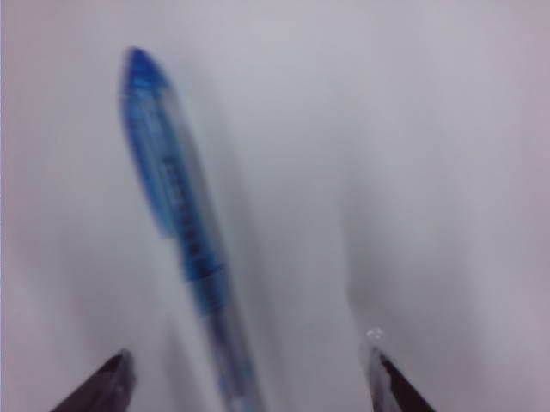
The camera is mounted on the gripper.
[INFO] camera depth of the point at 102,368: 8.7 cm.
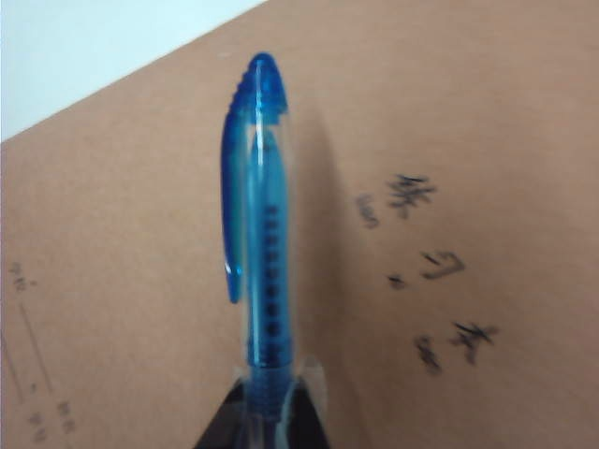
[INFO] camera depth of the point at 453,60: 13.0 cm.
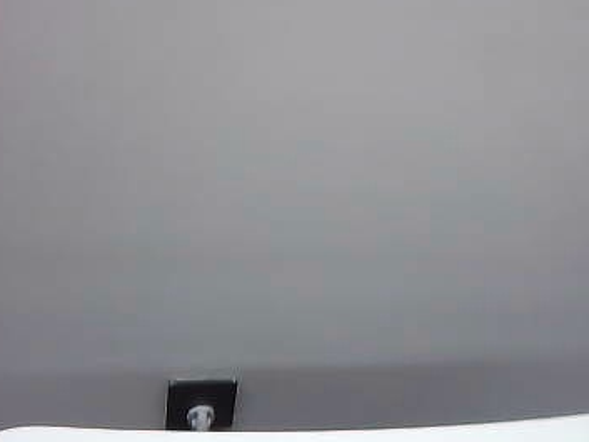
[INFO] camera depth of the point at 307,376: 99.3 cm.
